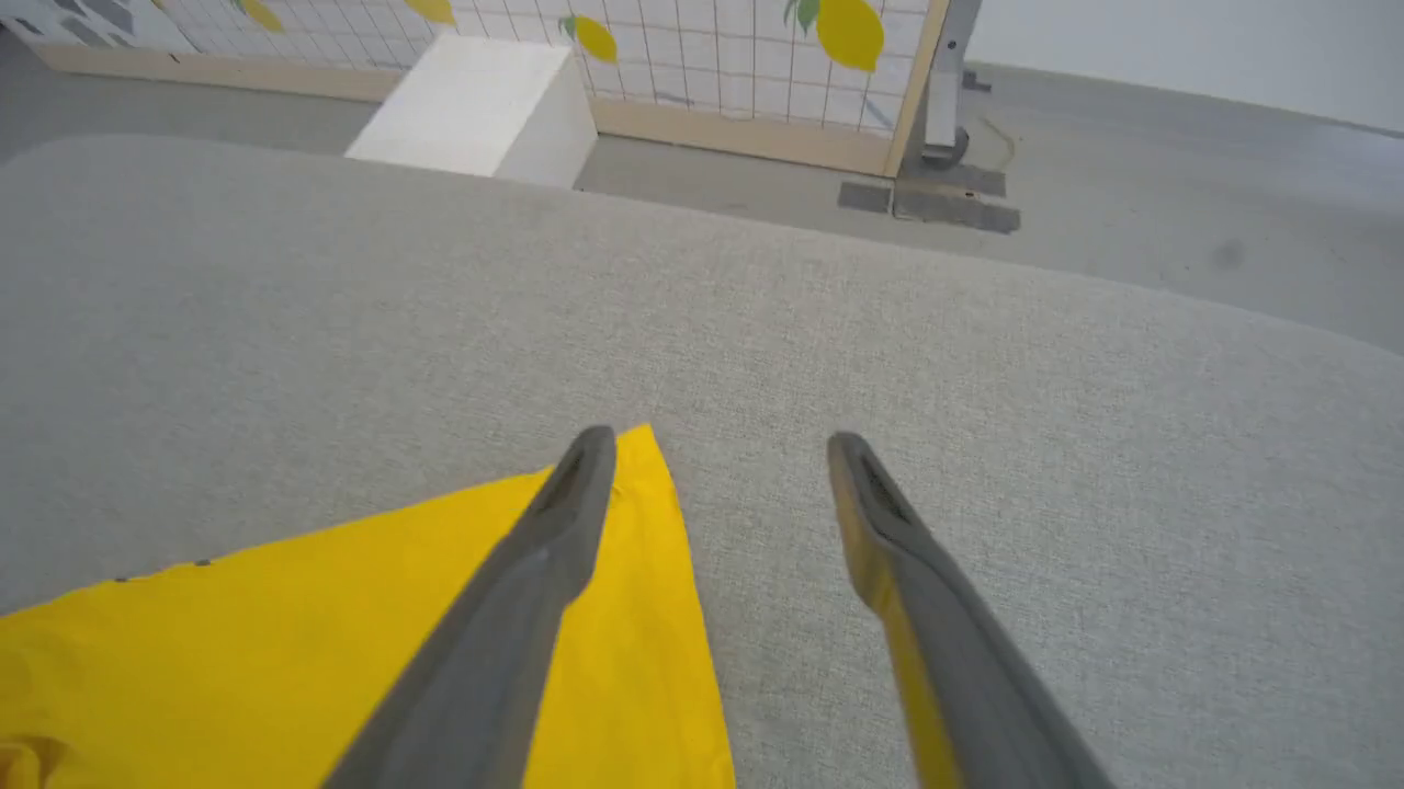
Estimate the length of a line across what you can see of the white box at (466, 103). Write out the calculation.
Real size ≈ 28.6 cm
Edges: (391, 93), (593, 120)
Size in the image = √((593 − 391)² + (120 − 93)²) = 204 px
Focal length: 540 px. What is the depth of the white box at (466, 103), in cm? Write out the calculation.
Distance = focal length × real size ÷ size in the image = 540 × 28.6 ÷ 204 = 75.7 cm
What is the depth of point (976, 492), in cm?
22.8
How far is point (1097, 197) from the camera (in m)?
0.757
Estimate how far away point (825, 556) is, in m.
0.217
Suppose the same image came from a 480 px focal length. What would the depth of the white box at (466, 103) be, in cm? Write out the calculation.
Distance = focal length × real size ÷ size in the image = 480 × 28.6 ÷ 204 = 67.3 cm
